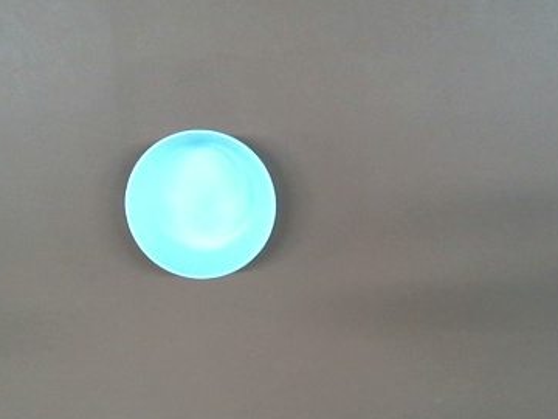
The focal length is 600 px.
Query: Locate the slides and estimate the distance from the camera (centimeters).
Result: not in view
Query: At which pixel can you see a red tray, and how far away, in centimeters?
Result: not in view
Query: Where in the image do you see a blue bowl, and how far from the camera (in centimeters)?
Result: (199, 205), 51.9 centimeters
